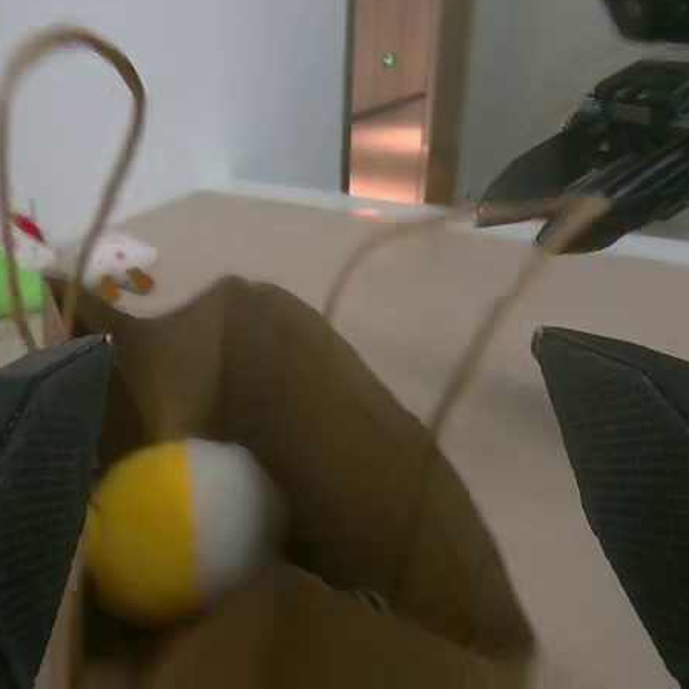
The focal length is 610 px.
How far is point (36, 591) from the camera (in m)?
0.07
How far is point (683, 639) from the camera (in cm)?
6.7
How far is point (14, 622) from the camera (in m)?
0.07
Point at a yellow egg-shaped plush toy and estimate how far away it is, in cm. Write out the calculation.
Position in the image: (186, 516)
Edge pixels: (125, 457), (223, 592)
Span in pixels = sqrt((223 - 125)^2 + (592 - 457)^2) = 167 px
Actual span ≈ 6.5 cm
Distance from the camera = focal length * actual span / span in pixels = 610 * 6.5 / 167 = 23.7 cm
